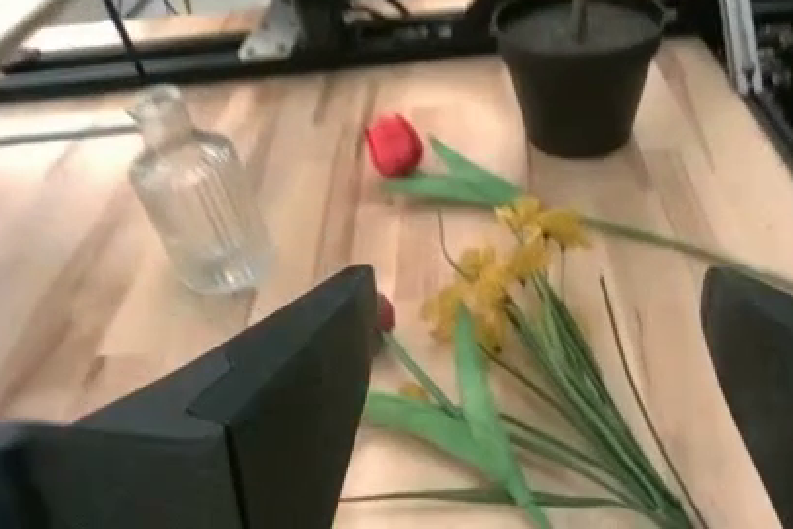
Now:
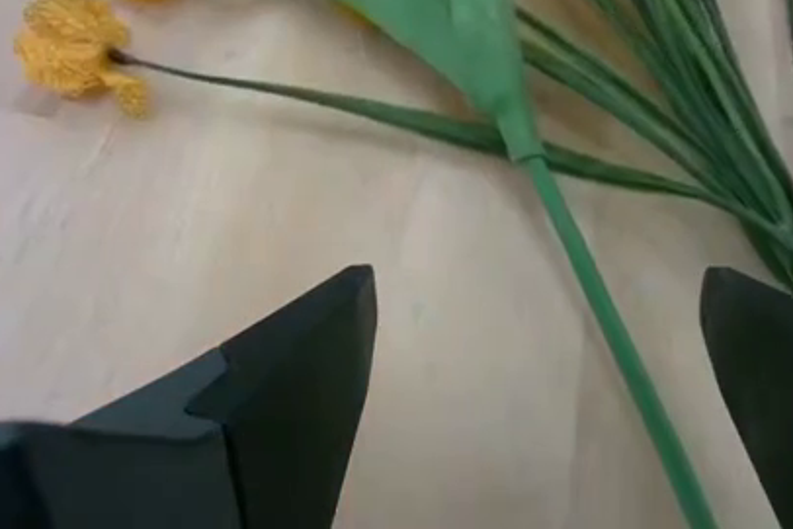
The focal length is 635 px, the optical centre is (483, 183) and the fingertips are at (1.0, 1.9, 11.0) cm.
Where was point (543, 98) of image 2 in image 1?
[527, 461]
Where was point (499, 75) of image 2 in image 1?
[502, 462]
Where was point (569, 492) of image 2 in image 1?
out of view
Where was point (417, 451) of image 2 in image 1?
out of view
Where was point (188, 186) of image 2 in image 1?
out of view
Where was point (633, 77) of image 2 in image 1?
[572, 440]
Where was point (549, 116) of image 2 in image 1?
[533, 470]
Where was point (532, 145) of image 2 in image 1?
[527, 496]
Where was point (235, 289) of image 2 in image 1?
out of view
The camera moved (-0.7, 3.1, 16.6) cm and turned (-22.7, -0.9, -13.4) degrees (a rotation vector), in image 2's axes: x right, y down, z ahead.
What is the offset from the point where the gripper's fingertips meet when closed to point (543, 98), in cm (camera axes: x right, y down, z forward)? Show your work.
Same point in image 1: (527, 461)
Lens distortion: small
Corrected for the turn = (527, 461) rotated by (22.7, 0.9, 13.4) degrees = (501, 199)
Disparity in y = 199 - 98 = 101 px
Pixels from centre = 199 - 183 = 16 px
Depth = (focal length · move down - pixels from centre · move ahead) / disparity = (635 · 3.1 - 16 · 16.6) / 101 = (1968.5 - 265.6) / 101 = 1702.9 / 101 = 16.9 cm
Right of the camera = (x - centre x) · depth / focal length = (543 - 483) · 16.9 / 635 = 1.6 cm
Down from the camera = (y - centre y) · depth / focal length = (98 - 183) · 16.9 / 635 = -2.3 cm
From the fingertips = (right, down, depth) - fingertips = (1.6, -2.3, 16.9) - (1.0, 1.9, 11.0) = (0.6, -4.2, 5.9) cm
Between the fingers? no
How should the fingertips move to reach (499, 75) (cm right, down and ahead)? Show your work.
Same point in image 1: (502, 462)
Lens distortion: small
Corrected for the turn = (502, 462) rotated by (22.7, 0.9, 13.4) degrees = (478, 195)
Disparity in y = 195 - 75 = 120 px
Pixels from centre = 195 - 183 = 12 px
Depth = (focal length · move down - pixels from centre · move ahead) / disparity = (635 · 3.1 - 12 · 16.6) / 120 = (1968.5 - 199.2) / 120 = 1769.3 / 120 = 14.7 cm
Right of the camera = (x - centre x) · depth / focal length = (499 - 483) · 14.7 / 635 = 0.4 cm
Down from the camera = (y - centre y) · depth / focal length = (75 - 183) · 14.7 / 635 = -2.5 cm
From the fingertips = (right, down, depth) - fingertips = (0.4, -2.5, 14.7) - (1.0, 1.9, 11.0) = (-0.6, -4.4, 3.7) cm
Between the fingers? no
